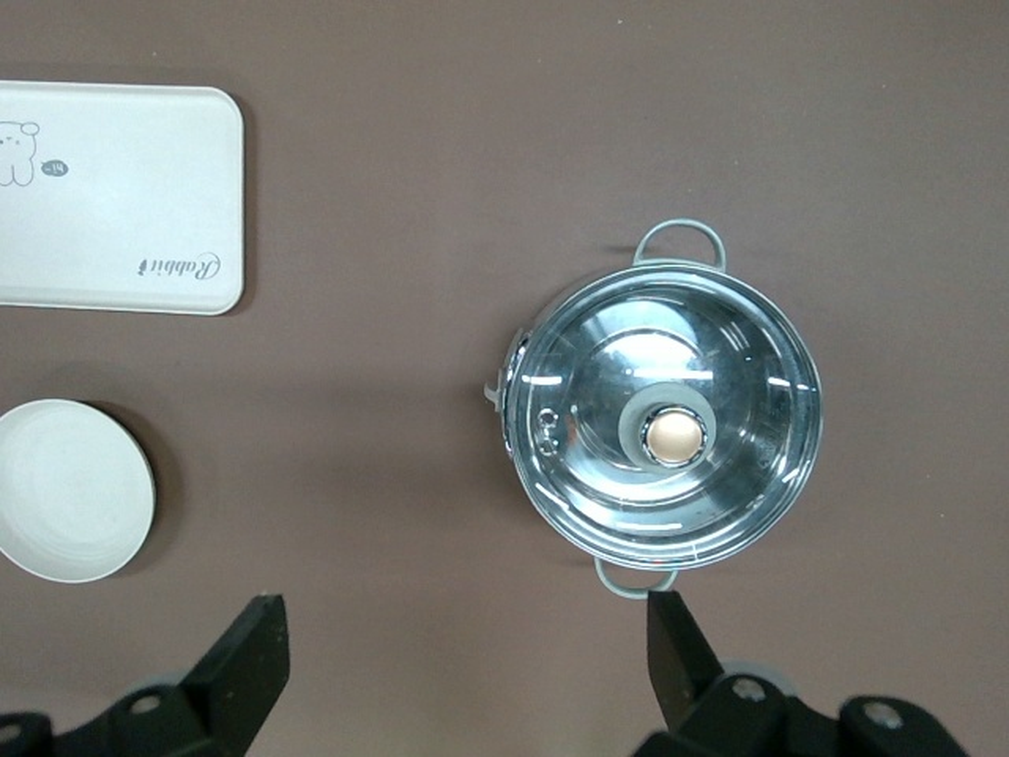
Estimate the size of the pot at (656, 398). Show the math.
Physical size ≈ 24.4 cm
Edge pixels: (541, 511), (785, 316)
Apparent size = √((785 − 541)² + (511 − 316)²) = 312 px
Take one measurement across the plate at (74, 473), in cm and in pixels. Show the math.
Physical size ≈ 19.8 cm
Edge pixels: (77, 402), (77, 582)
Apparent size = 582 − 402 = 180 px
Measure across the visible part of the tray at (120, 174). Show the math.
Physical size ≈ 22.2 cm
Edge pixels: (117, 310), (125, 86)
Apparent size = √((125 − 117)² + (310 − 86)²) = 224 px
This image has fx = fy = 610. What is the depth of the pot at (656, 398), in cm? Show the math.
Distance = focal length × physical size ÷ apparent size = 610 × 24.4 ÷ 312 = 47.7 cm
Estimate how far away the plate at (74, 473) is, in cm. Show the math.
Distance = focal length × physical size ÷ apparent size = 610 × 19.8 ÷ 180 = 67.1 cm
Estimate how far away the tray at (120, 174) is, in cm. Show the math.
Distance = focal length × physical size ÷ apparent size = 610 × 22.2 ÷ 224 = 60.5 cm
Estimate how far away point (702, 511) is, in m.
0.518
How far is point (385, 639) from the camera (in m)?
0.655
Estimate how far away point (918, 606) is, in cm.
61.0
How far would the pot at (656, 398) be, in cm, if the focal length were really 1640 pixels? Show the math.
Distance = focal length × physical size ÷ apparent size = 1640 × 24.4 ÷ 312 = 128.3 cm
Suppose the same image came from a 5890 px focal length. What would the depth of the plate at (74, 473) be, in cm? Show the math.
Distance = focal length × physical size ÷ apparent size = 5890 × 19.8 ÷ 180 = 647.9 cm
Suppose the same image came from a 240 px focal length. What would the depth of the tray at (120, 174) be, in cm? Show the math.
Distance = focal length × physical size ÷ apparent size = 240 × 22.2 ÷ 224 = 23.8 cm
